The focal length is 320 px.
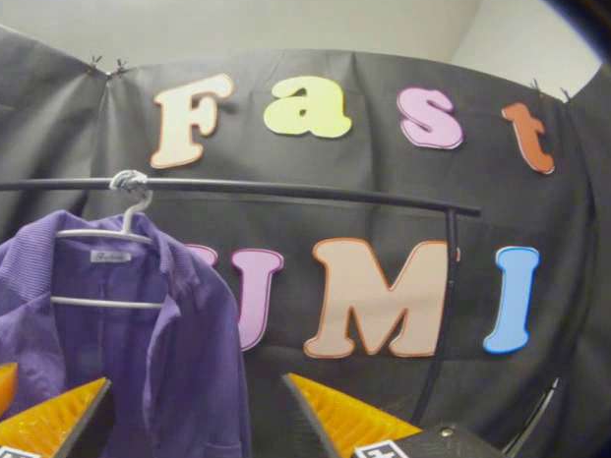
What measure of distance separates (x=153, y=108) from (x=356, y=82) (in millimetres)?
656

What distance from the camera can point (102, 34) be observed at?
877mm

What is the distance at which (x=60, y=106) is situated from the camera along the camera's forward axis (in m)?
0.70

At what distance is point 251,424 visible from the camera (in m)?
0.62

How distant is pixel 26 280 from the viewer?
204mm

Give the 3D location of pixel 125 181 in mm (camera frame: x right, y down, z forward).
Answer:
(-221, -73, 343)

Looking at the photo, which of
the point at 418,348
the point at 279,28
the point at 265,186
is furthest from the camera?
the point at 279,28

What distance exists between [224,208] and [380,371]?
587mm

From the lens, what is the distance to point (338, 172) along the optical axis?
0.78 metres

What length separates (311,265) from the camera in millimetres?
704

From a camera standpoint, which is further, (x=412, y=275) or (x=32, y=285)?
(x=412, y=275)

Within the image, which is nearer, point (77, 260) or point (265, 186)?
point (77, 260)

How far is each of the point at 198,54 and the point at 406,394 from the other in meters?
1.42

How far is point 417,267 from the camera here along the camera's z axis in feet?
2.27

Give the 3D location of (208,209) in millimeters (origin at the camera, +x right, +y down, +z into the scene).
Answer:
(-243, -57, 763)

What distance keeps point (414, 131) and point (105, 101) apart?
40.85 inches

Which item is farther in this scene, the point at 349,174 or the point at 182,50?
the point at 182,50

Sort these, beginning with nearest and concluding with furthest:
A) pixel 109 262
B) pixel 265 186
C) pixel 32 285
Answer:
pixel 32 285 < pixel 109 262 < pixel 265 186

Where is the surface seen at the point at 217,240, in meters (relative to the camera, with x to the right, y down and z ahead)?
(-0.211, 0.031, 0.738)

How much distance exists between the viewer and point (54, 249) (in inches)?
9.76

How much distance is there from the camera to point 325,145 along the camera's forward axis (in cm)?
79.9

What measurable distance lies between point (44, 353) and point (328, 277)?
563mm

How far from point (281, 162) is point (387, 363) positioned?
1.996 ft
